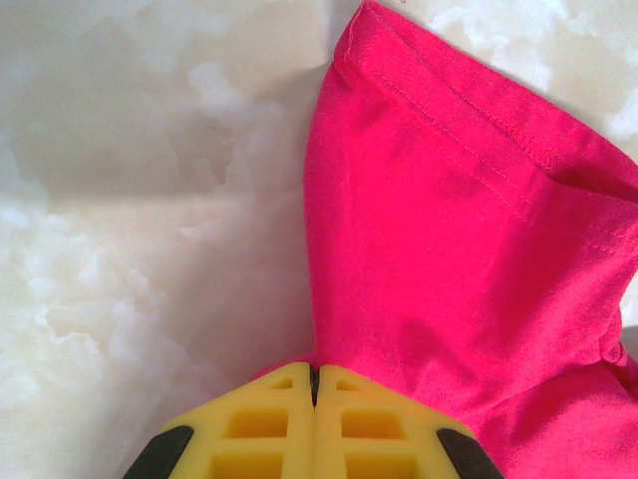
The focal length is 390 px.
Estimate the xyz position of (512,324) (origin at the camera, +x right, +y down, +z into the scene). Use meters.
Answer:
(0.083, 0.034, 0.162)

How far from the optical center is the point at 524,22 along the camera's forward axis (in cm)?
15.4

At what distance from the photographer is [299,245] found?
5.93 inches

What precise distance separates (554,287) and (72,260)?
0.605 feet

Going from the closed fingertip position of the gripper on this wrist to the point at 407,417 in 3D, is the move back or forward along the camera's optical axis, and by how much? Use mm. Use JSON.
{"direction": "back", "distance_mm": 26}

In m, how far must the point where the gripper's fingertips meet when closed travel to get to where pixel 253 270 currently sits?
0.064

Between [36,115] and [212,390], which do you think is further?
[212,390]

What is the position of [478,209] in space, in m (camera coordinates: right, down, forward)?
(0.067, -0.014, 0.159)

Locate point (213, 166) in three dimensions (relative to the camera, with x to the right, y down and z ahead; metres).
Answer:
(-0.035, -0.028, 0.141)

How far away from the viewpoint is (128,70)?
0.132m

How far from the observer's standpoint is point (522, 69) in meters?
0.157

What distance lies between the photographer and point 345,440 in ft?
0.201

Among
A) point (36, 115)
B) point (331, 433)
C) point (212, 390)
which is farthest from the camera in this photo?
point (212, 390)

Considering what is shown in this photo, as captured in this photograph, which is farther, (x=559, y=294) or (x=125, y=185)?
(x=559, y=294)

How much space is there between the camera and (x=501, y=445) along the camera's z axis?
170mm

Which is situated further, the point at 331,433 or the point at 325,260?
the point at 325,260

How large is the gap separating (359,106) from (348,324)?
0.272ft

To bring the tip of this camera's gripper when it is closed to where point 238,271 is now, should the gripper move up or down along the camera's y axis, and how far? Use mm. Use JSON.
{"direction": "up", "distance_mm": 23}

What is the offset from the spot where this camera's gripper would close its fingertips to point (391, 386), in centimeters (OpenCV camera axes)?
(3.1, 2.4, 6.4)

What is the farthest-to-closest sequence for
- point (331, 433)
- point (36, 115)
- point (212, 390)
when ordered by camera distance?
point (212, 390), point (36, 115), point (331, 433)

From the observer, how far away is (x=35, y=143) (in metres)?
0.130

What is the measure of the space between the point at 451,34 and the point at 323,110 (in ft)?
0.196

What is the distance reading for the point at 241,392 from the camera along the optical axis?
76 mm

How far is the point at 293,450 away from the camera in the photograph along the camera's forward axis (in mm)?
59

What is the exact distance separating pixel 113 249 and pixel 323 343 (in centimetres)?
8.3

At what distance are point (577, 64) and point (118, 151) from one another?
0.184 meters
